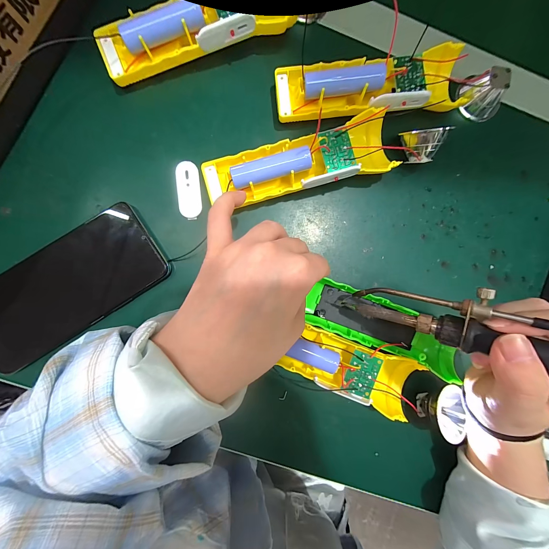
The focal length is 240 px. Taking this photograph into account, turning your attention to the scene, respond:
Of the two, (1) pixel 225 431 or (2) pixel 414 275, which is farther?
(2) pixel 414 275

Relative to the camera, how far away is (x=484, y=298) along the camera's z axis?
0.14 metres

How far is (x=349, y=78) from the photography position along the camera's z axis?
20.1 cm

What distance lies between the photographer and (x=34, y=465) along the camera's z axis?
0.449 ft

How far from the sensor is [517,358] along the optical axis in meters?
0.12

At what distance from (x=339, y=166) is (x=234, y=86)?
124 millimetres

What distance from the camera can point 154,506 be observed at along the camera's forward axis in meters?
0.17

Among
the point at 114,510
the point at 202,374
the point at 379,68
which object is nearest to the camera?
the point at 202,374

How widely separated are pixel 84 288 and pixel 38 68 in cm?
26.7

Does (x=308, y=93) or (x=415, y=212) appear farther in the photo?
(x=415, y=212)

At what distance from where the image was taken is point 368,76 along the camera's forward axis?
196mm

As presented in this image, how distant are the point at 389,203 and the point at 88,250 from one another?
39.9 cm

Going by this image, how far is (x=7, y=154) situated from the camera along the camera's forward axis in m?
0.20

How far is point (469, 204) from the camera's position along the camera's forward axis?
0.23 metres

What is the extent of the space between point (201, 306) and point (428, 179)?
23.9cm

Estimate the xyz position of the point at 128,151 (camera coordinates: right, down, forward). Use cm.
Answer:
(-13.0, -10.9, 21.3)

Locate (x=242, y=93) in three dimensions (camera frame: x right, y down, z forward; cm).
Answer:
(-2.9, -16.6, 21.9)

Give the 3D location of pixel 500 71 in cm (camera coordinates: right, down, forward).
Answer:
(19.6, -17.6, 20.7)

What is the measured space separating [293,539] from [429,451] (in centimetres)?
15.2

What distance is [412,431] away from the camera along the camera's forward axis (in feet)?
0.74

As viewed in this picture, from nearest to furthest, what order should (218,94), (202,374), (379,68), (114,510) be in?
(202,374), (114,510), (379,68), (218,94)

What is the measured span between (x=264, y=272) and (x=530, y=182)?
296 millimetres

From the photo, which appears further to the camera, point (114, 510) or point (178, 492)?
point (178, 492)
